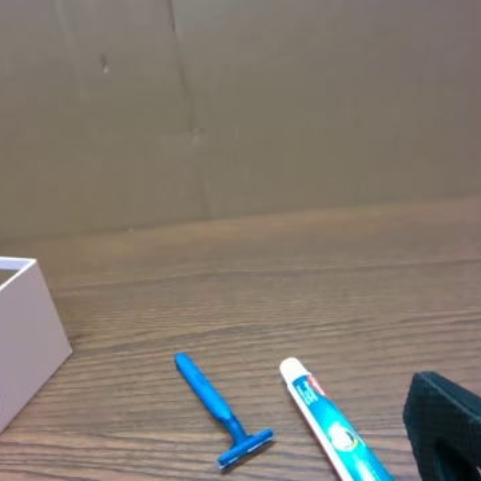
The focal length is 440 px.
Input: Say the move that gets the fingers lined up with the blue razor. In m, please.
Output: Right by 0.034 meters / down by 0.168 meters
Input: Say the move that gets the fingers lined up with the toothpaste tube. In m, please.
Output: Right by 0.092 meters / down by 0.150 meters
